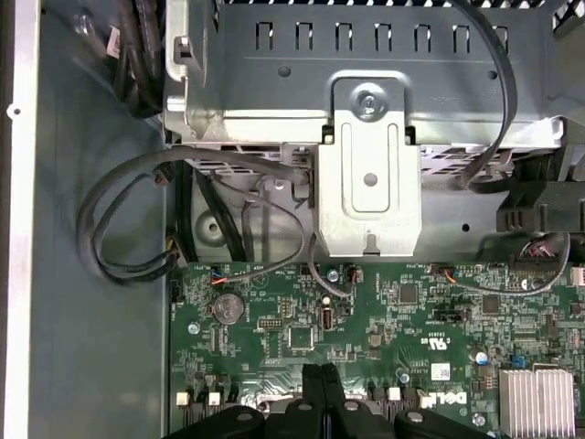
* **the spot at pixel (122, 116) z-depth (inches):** 7.1
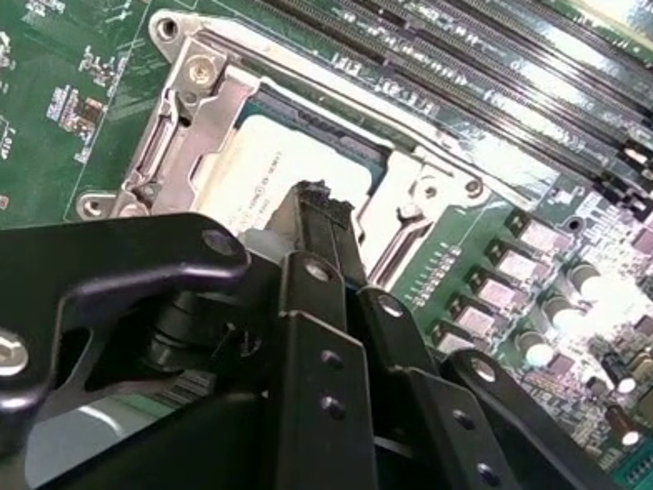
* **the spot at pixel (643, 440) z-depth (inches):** 9.0
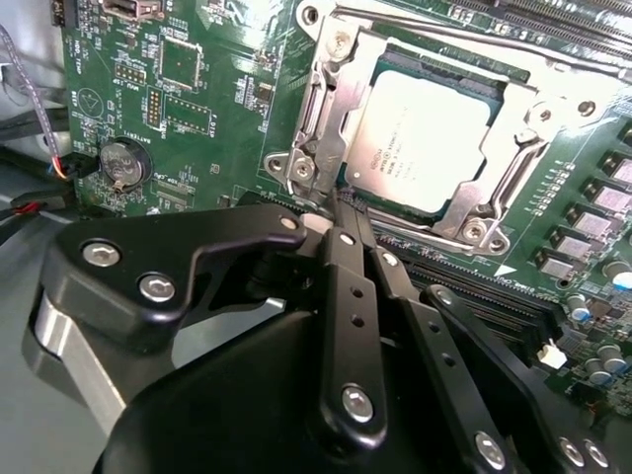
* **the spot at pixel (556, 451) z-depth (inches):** 3.0
